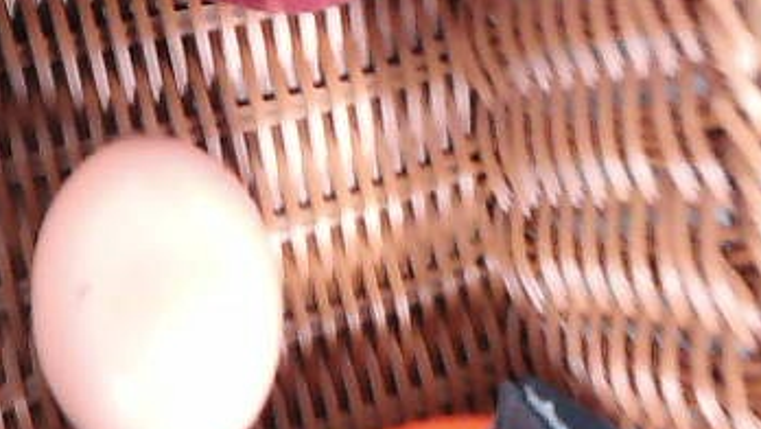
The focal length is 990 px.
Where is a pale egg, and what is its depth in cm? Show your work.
Position in the image: (156, 259)
Edge pixels: (33, 305), (281, 305)
Apparent size = 281 - 33 = 248 px
Actual size: about 4.2 cm
Depth = focal length * actual size / apparent size = 990 * 4.2 / 248 = 16.8 cm
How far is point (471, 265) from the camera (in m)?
0.206
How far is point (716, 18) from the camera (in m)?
0.153
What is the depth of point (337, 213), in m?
0.204
